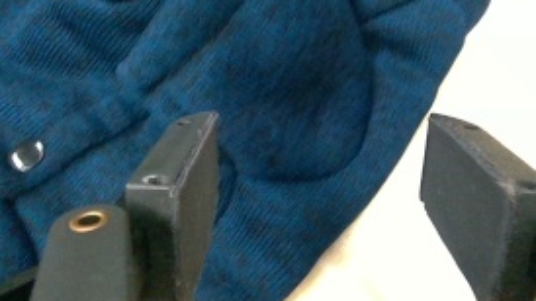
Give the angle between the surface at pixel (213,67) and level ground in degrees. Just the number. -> 22
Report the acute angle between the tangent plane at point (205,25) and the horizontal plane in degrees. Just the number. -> 36
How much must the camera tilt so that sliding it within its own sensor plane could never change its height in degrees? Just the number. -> 22
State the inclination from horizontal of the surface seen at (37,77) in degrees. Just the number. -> 14
